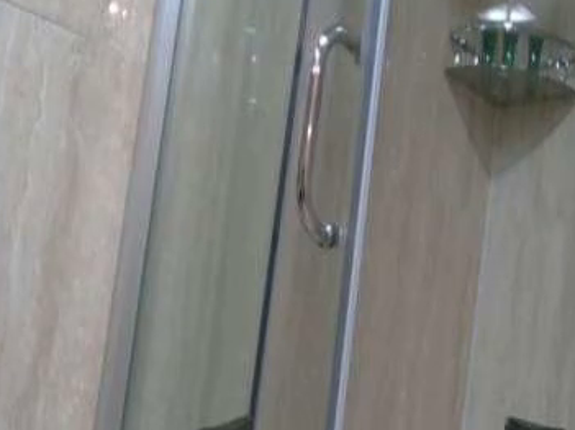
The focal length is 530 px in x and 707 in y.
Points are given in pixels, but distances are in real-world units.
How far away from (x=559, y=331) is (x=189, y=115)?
822 millimetres

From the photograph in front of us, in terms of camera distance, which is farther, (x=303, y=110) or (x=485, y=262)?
(x=485, y=262)

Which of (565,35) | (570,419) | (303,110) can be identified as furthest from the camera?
(565,35)

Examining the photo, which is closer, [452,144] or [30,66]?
[30,66]

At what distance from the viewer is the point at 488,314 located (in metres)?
1.231

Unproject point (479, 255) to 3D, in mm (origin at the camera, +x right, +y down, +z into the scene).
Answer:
(475, 74, 1273)

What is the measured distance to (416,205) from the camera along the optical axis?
3.827 ft

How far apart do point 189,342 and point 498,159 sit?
2.733 feet

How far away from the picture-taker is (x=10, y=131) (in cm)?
76.0

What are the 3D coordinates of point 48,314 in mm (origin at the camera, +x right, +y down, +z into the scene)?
(-329, 105, 781)

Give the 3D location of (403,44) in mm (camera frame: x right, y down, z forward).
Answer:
(253, -276, 1149)

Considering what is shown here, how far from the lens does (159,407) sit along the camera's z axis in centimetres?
84.0

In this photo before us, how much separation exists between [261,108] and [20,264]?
0.420 metres

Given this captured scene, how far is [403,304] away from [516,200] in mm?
349

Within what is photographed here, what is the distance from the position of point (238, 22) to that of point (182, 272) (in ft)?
1.071

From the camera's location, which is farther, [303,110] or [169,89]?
[169,89]

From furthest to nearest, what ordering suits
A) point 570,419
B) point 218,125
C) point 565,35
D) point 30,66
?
point 565,35, point 570,419, point 218,125, point 30,66

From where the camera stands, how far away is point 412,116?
116.1 centimetres

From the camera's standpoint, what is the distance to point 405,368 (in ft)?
3.765

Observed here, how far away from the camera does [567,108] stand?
115.5 cm

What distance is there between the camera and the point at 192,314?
878mm

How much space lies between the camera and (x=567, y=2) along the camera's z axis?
119.6 cm

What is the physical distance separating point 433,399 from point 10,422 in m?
0.839
